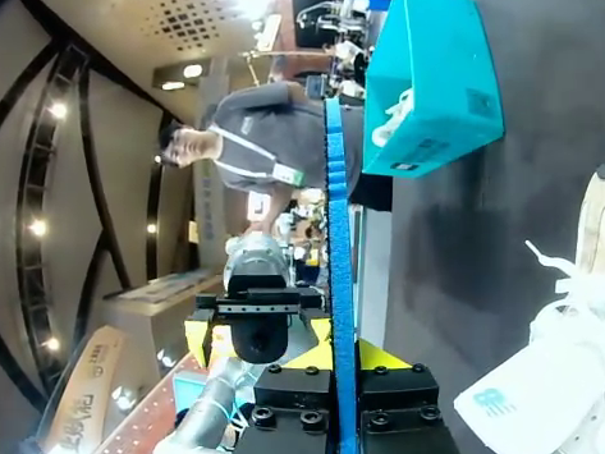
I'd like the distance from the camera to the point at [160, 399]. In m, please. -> Around 2.923 m.
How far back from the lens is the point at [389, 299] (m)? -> The camera is 0.838 m from the point at [389, 299].
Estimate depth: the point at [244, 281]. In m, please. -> 0.282 m.
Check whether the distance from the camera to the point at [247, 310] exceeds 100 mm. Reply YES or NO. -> YES
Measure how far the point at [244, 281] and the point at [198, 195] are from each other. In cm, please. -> ~717.7 cm
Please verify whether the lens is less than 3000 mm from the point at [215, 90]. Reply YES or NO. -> NO
